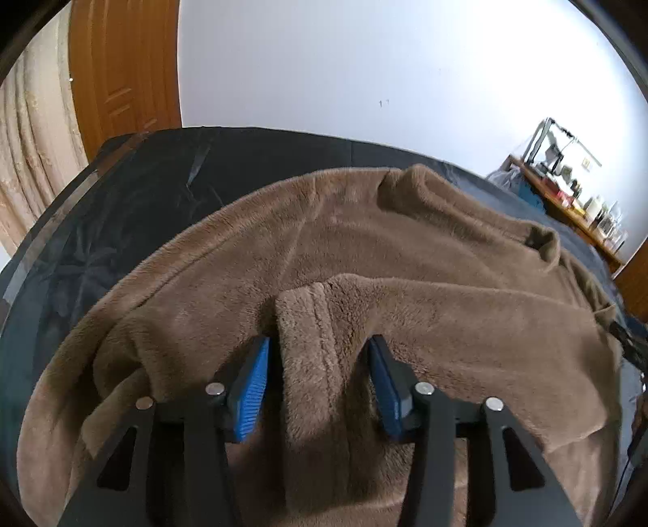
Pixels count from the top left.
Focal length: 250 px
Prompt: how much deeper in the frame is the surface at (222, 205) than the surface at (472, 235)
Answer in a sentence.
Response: The surface at (222, 205) is 0.031 metres farther back.

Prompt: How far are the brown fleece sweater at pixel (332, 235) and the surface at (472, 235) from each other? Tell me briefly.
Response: About 0.118 metres apart.

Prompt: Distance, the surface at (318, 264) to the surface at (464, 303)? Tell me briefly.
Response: roughly 0.089 metres

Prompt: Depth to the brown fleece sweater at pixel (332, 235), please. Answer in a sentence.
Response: That's 0.161 metres.

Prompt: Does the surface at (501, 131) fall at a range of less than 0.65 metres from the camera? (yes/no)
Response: no

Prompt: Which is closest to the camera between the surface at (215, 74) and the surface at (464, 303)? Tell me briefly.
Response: The surface at (464, 303), it seems.

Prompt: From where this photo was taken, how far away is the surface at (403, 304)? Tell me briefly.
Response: Roughly 0.122 metres.

